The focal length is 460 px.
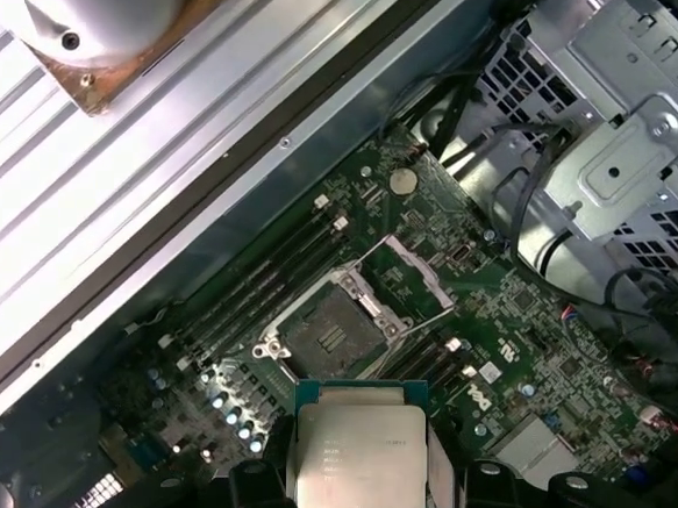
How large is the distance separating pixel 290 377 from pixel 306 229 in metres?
0.11

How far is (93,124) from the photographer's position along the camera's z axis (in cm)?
36.6

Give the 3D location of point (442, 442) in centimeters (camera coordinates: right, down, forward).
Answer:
(2.9, 5.4, 13.1)

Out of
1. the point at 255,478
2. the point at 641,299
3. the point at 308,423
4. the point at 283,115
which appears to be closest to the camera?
the point at 255,478

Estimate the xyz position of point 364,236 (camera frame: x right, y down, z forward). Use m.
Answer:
(0.019, -0.013, 0.339)

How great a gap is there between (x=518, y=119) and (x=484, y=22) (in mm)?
72

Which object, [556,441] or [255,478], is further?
[556,441]

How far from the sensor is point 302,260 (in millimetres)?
337

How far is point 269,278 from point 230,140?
11.7 centimetres

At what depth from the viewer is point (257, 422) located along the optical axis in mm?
335

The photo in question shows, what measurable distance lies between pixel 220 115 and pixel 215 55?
0.162ft

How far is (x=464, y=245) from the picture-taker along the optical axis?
12.79 inches

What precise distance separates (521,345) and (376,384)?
0.21m

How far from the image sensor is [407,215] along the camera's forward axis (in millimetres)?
339

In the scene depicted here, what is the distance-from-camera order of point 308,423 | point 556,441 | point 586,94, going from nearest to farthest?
point 308,423, point 586,94, point 556,441

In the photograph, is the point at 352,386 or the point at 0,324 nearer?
the point at 352,386

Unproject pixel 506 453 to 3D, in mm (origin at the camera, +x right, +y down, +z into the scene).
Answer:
(118, 141, 324)

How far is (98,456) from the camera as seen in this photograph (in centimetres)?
30.0

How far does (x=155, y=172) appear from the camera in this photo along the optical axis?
36.5 cm

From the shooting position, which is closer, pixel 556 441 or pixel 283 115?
pixel 283 115

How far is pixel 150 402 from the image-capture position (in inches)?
13.33

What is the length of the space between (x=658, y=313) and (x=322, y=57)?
11.66 inches

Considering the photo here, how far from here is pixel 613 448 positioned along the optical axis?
0.33m
